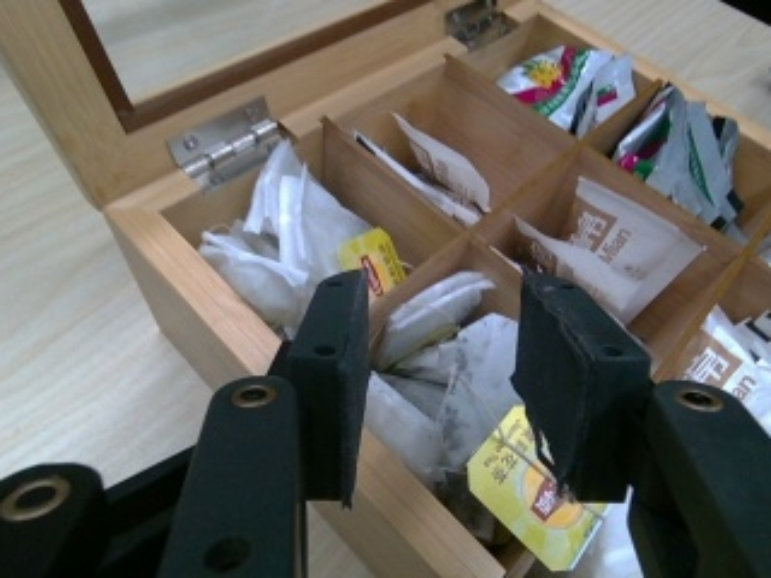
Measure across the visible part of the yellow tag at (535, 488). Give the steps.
Physical size ≈ 3.3 cm
Opposite edges: (487, 439), (589, 542)
Size in the image = √((589 − 487)² + (542 − 439)²) = 145 px
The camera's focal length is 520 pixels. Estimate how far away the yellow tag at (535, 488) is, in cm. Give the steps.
Depth = focal length × physical size ÷ size in the image = 520 × 3.3 ÷ 145 = 11.8 cm
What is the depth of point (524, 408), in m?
0.133
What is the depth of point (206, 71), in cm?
17.3
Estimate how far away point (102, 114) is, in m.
0.150
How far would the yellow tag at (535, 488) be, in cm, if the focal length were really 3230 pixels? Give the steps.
Depth = focal length × physical size ÷ size in the image = 3230 × 3.3 ÷ 145 = 73.5 cm
